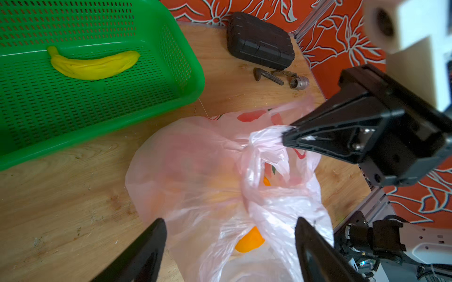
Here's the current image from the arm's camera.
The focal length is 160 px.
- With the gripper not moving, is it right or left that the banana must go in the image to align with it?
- right
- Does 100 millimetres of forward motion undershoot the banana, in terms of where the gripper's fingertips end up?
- yes
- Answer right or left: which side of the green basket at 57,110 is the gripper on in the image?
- right
